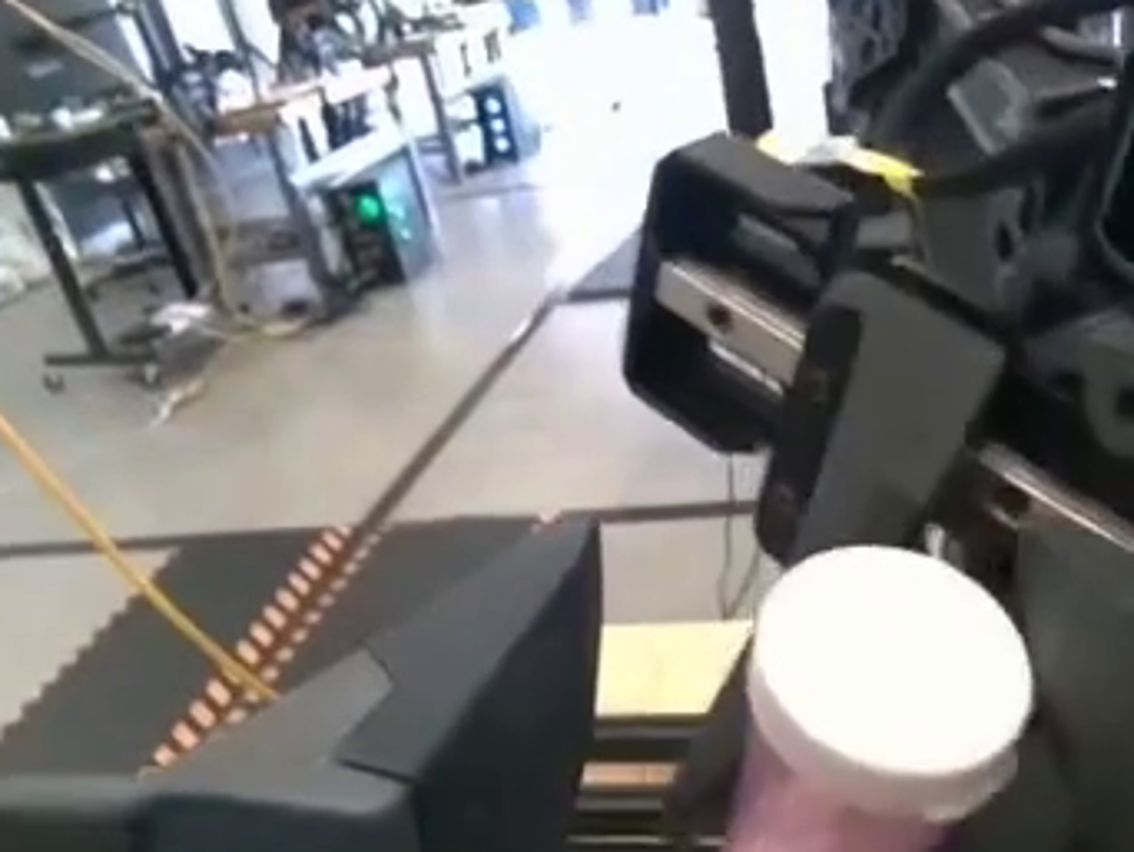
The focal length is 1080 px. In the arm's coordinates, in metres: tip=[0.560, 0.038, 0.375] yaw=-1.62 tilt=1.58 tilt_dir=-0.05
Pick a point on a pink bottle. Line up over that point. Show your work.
Pink bottle: pixel (890, 681)
Where the gripper would land: (807, 579)
Offset right in the image ≈ 0.006 m
Offset up in the image ≈ -0.015 m
Image right, in the arm's axes = (cos(yaw), sin(yaw)) = (cos(-1.62), sin(-1.62)) = (-0.049, -0.999)
Image up, in the arm's axes = (-sin(yaw), cos(yaw)) = (0.999, -0.049)
Move = offset right * image right + offset up * image up = 0.006 * (-0.049, -0.999) + (-0.015) * (0.999, -0.049) = (-0.015, -0.005) m
Target = tip + move = (0.560, 0.038) + (-0.015, -0.005) = (0.545, 0.033) m
Distance to move = sqrt((-0.015)^2 + (-0.005)^2) = 0.016 m
Lined up before the move (within 0.02 m)? 0.016 < 0.02, so yes
